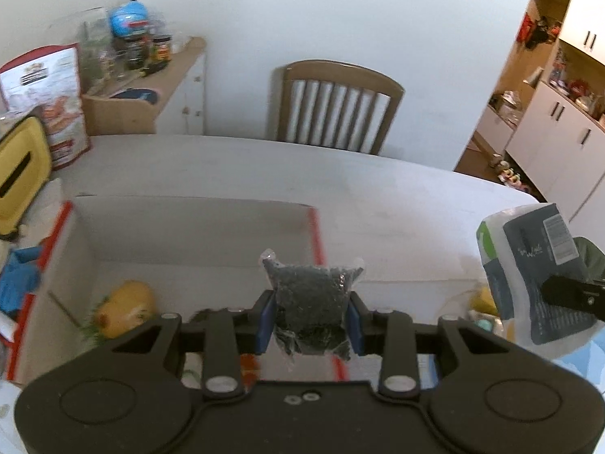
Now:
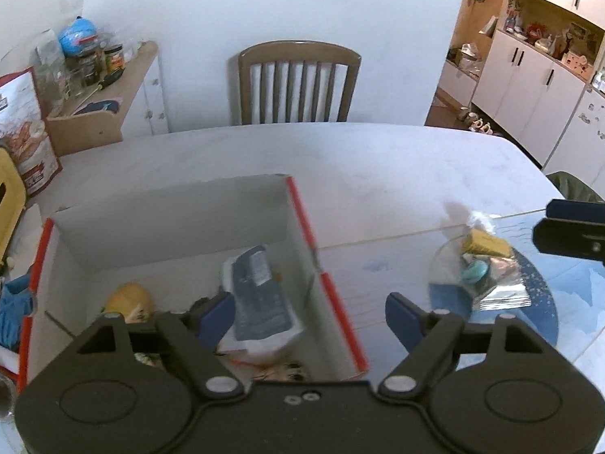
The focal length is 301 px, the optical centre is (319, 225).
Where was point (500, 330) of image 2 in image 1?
on the gripper
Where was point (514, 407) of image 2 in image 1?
on the gripper
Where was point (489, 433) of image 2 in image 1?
on the gripper
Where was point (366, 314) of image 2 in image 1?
hidden
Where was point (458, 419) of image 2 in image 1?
on the gripper
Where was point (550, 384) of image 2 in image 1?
on the gripper
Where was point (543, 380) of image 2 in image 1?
on the gripper
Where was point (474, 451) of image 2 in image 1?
on the gripper
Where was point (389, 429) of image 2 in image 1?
on the gripper
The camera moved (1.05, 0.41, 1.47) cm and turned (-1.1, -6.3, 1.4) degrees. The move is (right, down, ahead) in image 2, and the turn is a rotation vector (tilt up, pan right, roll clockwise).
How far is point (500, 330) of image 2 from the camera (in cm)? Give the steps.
Match in image 1: it moves with the camera, so can't triangulate
Depth by eye ~ 7.8 cm
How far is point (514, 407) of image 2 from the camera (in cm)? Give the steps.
Match in image 1: it moves with the camera, so can't triangulate
Depth by eye ~ 4.3 cm
